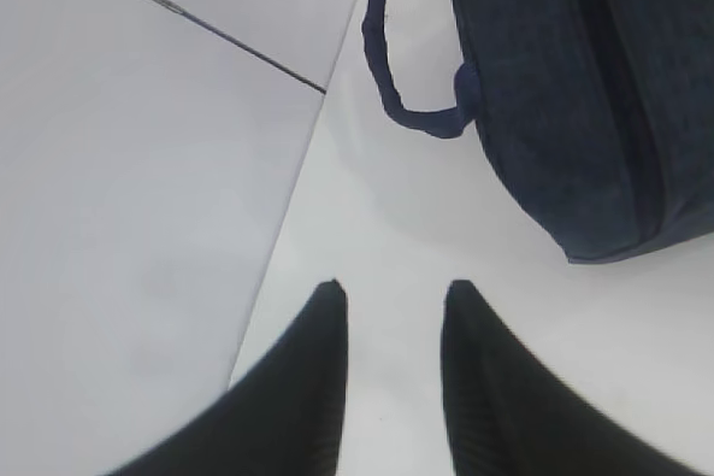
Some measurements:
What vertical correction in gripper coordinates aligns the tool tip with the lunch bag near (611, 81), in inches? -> up 0.9
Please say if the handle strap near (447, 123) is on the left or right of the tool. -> right
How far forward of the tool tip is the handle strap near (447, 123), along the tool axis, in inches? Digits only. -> 7.0
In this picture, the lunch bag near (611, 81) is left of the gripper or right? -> right
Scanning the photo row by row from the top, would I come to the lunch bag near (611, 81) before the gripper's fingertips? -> yes
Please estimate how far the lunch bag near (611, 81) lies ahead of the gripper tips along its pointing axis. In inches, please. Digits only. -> 5.4
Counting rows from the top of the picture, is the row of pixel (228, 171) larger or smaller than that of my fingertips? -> smaller
